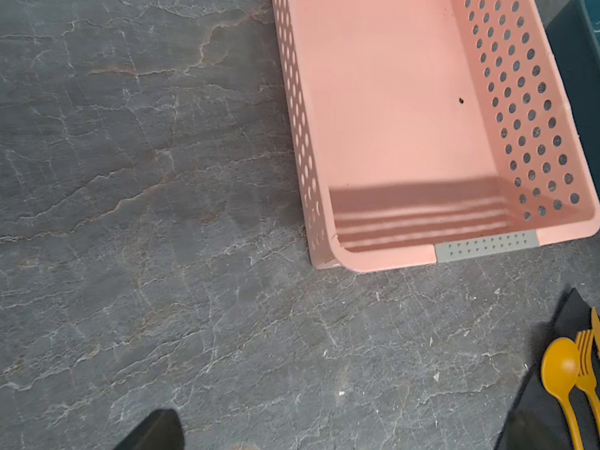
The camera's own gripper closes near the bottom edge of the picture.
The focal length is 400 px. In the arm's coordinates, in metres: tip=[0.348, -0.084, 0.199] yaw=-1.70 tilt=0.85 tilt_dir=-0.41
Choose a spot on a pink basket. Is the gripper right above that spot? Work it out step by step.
Pink basket: pixel (442, 164)
Spot straight below the gripper: (251, 388)
Error right in the picture: about 0.157 m
Error up in the picture: about 0.171 m
Picture right, in the arm's axes = (cos(yaw), sin(yaw)) = (cos(-1.70), sin(-1.70)) = (-0.129, -0.992)
Picture up, in the arm's axes = (-sin(yaw), cos(yaw)) = (0.992, -0.129)
Move = error right * picture right + error up * picture up = 0.157 * (-0.129, -0.992) + 0.171 * (0.992, -0.129) = (0.149, -0.178) m
New position = tip + move = (0.348, -0.084) + (0.149, -0.178) = (0.497, -0.262) m
Length of the move = sqrt(0.149^2 + (-0.178)^2) = 0.232 m
Lined up (within 0.02 m)? 0.232 >= 0.02, so no
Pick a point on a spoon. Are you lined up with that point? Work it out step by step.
Spoon: pixel (560, 359)
Spot straight below the gripper: (251, 388)
Error right in the picture: about 0.245 m
Error up in the picture: about 0.015 m
Picture right, in the arm's axes = (cos(yaw), sin(yaw)) = (cos(-1.70), sin(-1.70)) = (-0.129, -0.992)
Picture up, in the arm's axes = (-sin(yaw), cos(yaw)) = (0.992, -0.129)
Move = error right * picture right + error up * picture up = 0.245 * (-0.129, -0.992) + 0.015 * (0.992, -0.129) = (-0.017, -0.245) m
New position = tip + move = (0.348, -0.084) + (-0.017, -0.245) = (0.331, -0.329) m
Length of the move = sqrt((-0.017)^2 + (-0.245)^2) = 0.246 m
Lined up (within 0.02 m)? 0.246 >= 0.02, so no
